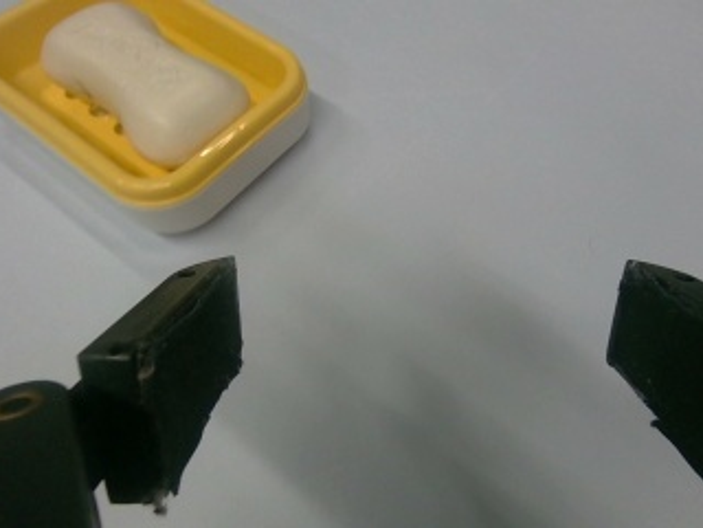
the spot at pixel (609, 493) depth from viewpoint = 16 centimeters
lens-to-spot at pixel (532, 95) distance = 25 centimeters
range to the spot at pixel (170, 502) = 16 centimeters
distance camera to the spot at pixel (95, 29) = 20 centimeters
